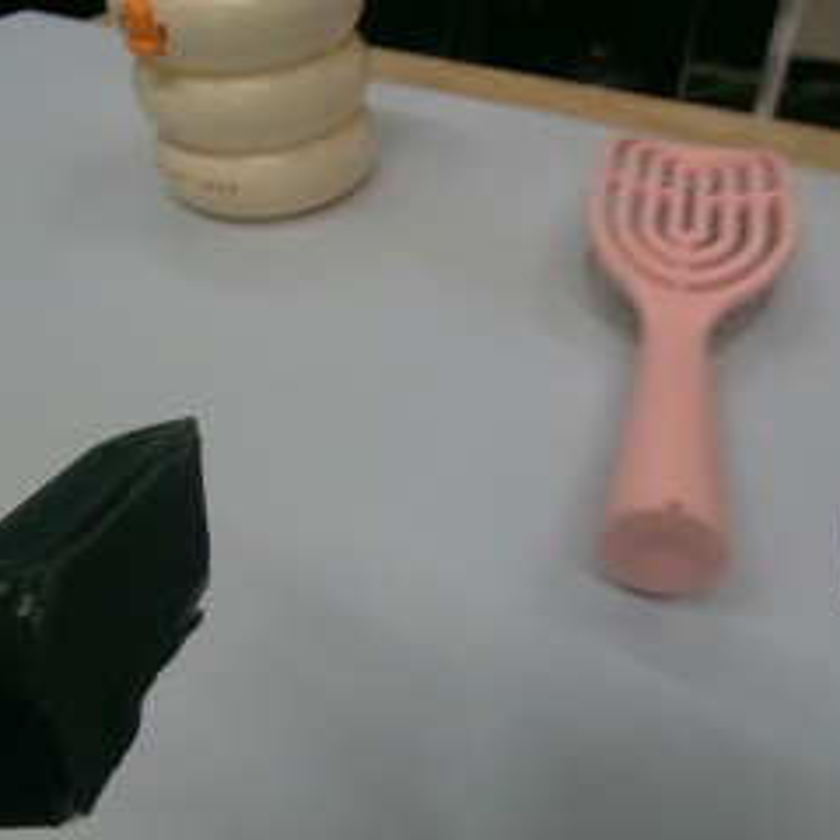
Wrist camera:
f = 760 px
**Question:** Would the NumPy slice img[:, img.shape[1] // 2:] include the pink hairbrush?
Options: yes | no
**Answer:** yes

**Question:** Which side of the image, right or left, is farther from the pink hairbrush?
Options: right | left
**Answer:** left

